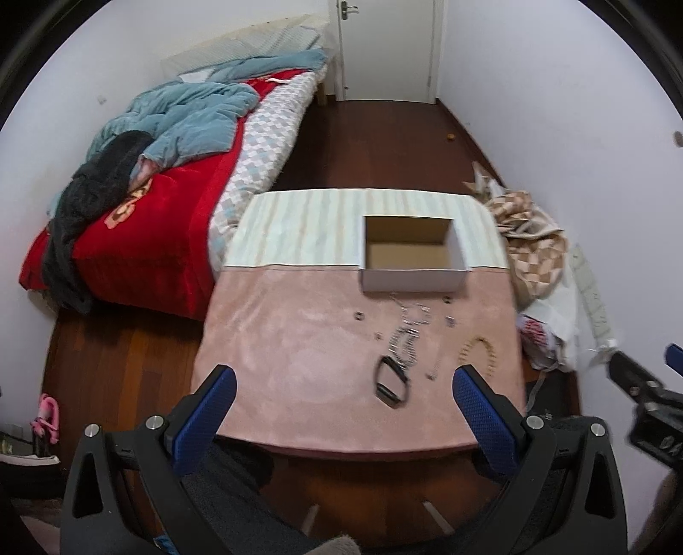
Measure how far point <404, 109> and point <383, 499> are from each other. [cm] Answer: roughly 257.5 cm
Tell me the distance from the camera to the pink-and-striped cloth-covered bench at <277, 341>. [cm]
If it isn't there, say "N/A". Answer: roughly 42.2 cm
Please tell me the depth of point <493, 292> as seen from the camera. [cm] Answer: roughly 44.6 cm
